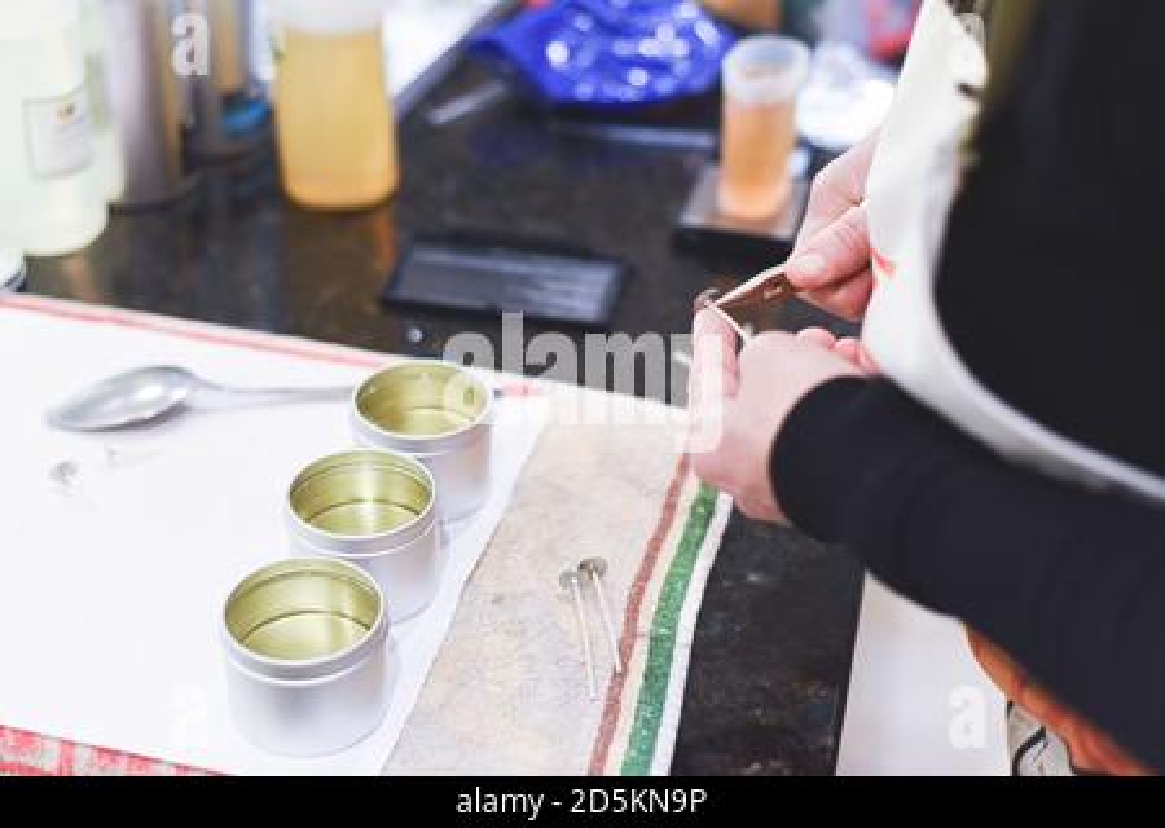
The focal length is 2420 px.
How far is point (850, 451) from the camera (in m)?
0.89
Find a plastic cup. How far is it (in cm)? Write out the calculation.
Pixel: (759, 125)
Opposite edges: (749, 218), (772, 37)
Apparent size = sqrt((772 - 749)^2 + (218 - 37)^2) = 182 px
True size ≈ 10.2 cm
Distance = focal length * true size / apparent size = 2420 * 10.2 / 182 = 135.6 cm
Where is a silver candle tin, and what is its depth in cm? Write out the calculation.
Pixel: (306, 655)
Opposite edges: (306, 560), (306, 754)
Apparent size = 754 - 560 = 194 px
True size ≈ 7.8 cm
Distance = focal length * true size / apparent size = 2420 * 7.8 / 194 = 97.3 cm
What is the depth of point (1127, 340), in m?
0.85
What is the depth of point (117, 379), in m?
1.16
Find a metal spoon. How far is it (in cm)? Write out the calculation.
Pixel: (166, 399)
Opposite edges: (50, 410), (350, 389)
Apparent size = sqrt((350 - 50)^2 + (410 - 389)^2) = 301 px
True size ≈ 14.2 cm
Distance = focal length * true size / apparent size = 2420 * 14.2 / 301 = 114.2 cm
